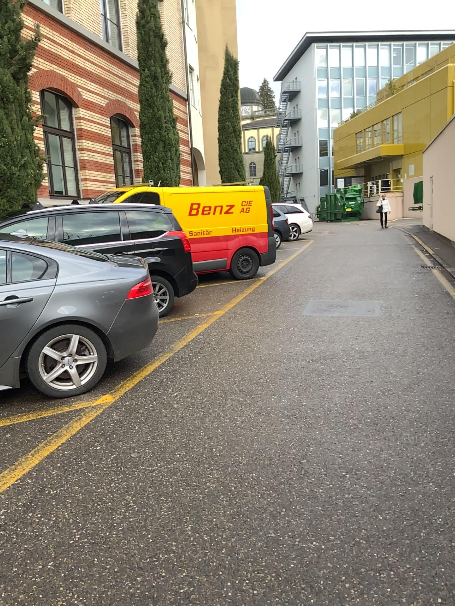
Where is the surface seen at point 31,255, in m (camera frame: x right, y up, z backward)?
(-1.81, 0.38, -4.65)

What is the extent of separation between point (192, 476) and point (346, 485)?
2.83 feet

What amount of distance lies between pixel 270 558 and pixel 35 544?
1.10m

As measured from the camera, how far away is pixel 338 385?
4.20 m

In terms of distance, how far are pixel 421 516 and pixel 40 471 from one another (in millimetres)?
2145

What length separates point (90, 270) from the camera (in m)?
4.71

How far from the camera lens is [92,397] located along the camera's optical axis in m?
4.12

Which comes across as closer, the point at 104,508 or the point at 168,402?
the point at 104,508

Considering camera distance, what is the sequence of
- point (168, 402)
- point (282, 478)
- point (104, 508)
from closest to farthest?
1. point (104, 508)
2. point (282, 478)
3. point (168, 402)

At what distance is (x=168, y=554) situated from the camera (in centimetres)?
228

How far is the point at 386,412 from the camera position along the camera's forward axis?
3.64m

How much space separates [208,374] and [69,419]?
132 cm

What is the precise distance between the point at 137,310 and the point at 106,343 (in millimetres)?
393

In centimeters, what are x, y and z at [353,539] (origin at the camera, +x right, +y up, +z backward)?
(58, -112, -231)

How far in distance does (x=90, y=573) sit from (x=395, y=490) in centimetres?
158

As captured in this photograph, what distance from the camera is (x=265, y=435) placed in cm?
336

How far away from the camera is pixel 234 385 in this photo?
4.29 metres

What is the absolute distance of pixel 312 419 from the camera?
141 inches

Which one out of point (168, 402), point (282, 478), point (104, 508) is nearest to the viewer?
point (104, 508)

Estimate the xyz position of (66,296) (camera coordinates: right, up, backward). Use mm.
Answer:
(-1314, 4, -4133)

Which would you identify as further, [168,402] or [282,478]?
[168,402]

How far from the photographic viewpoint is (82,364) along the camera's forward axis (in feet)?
13.9
